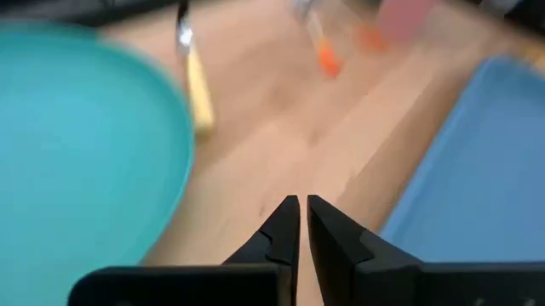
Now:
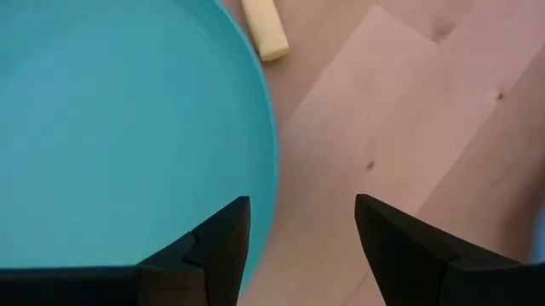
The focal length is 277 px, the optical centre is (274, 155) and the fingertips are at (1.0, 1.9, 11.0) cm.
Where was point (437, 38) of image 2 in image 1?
[312, 139]
